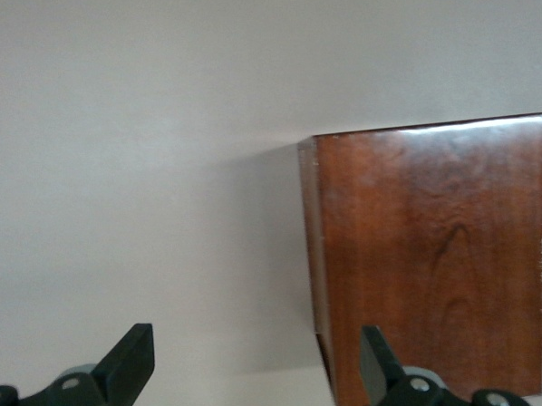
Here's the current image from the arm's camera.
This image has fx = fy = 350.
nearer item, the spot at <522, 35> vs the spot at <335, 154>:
spot at <335, 154>
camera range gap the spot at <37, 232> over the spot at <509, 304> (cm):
20
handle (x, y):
Not found.
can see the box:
True.
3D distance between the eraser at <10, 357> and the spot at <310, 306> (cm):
Not in the image.
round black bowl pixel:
No round black bowl visible.
